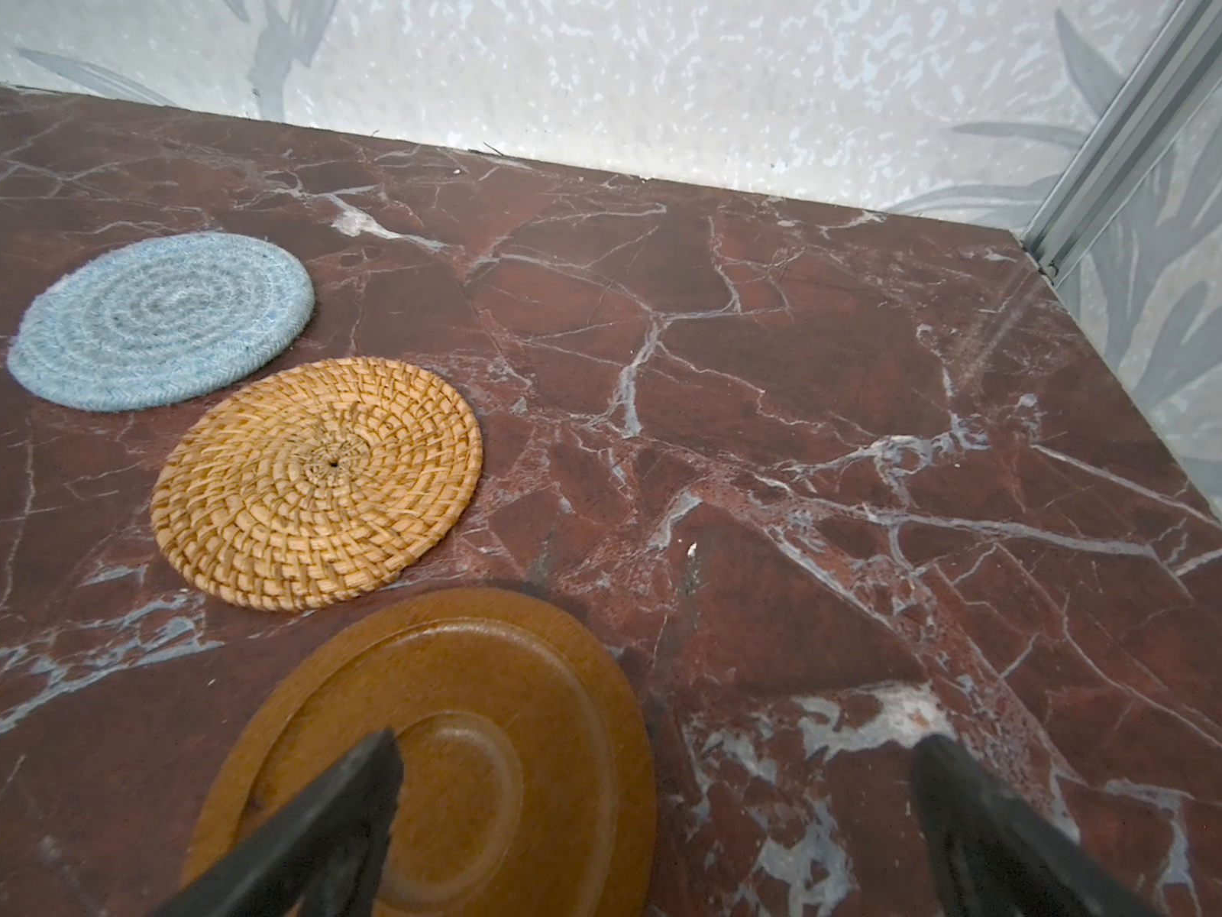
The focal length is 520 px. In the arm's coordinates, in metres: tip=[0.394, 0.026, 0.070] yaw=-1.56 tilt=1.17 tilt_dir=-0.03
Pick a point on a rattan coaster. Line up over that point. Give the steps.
Rattan coaster: at (317, 483)
Where the gripper would land: (619, 810)
Gap right in the picture ≈ -0.111 m
Gap up in the picture ≈ 0.092 m
Picture right, in the arm's axes = (cos(yaw), sin(yaw)) = (cos(-1.56), sin(-1.56)) = (0.011, -1.000)
Picture up, in the arm's axes = (-sin(yaw), cos(yaw)) = (1.000, 0.011)
Move = gap right × picture right + gap up × picture up = -0.111 × (0.011, -1.000) + 0.092 × (1.000, 0.011) = (0.091, 0.112) m
Goal = tip + move = (0.394, 0.026) + (0.091, 0.112) = (0.485, 0.138) m
Distance to move = √(0.091² + 0.112²) = 0.144 m
Lined up already (within 0.02 m)? 0.144 ≥ 0.02, so no
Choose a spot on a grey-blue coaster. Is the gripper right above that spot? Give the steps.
Grey-blue coaster: at (164, 319)
Where the gripper would land: (619, 810)
Gap right in the picture ≈ -0.202 m
Gap up in the picture ≈ 0.167 m
Picture right, in the arm's axes = (cos(yaw), sin(yaw)) = (cos(-1.56), sin(-1.56)) = (0.011, -1.000)
Picture up, in the arm's axes = (-sin(yaw), cos(yaw)) = (1.000, 0.011)
Move = gap right × picture right + gap up × picture up = -0.202 × (0.011, -1.000) + 0.167 × (1.000, 0.011) = (0.165, 0.204) m
Goal = tip + move = (0.394, 0.026) + (0.165, 0.204) = (0.559, 0.230) m
Distance to move = √(0.165² + 0.204²) = 0.262 m
Lined up (within 0.02 m)? 0.262 ≥ 0.02, so no
